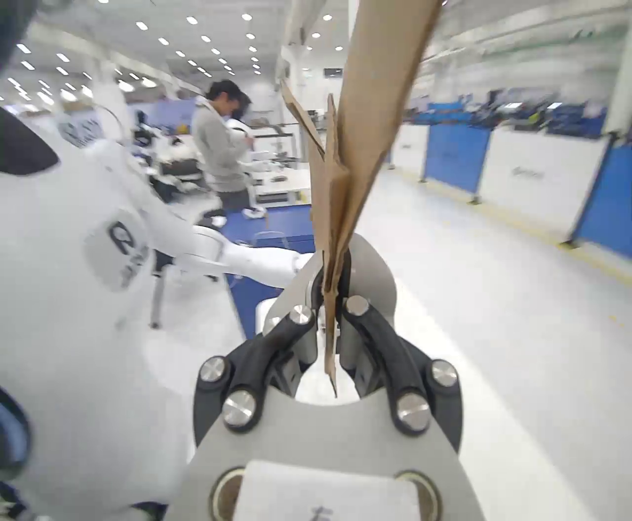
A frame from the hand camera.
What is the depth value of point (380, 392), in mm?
I'd say 63 mm.
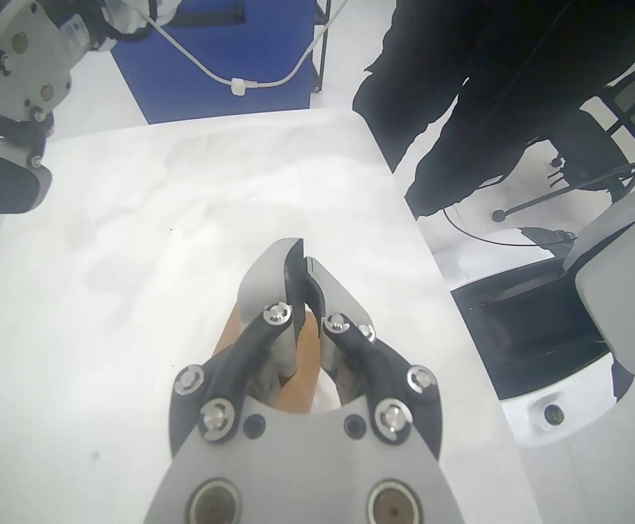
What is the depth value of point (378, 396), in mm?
I'd say 65 mm.
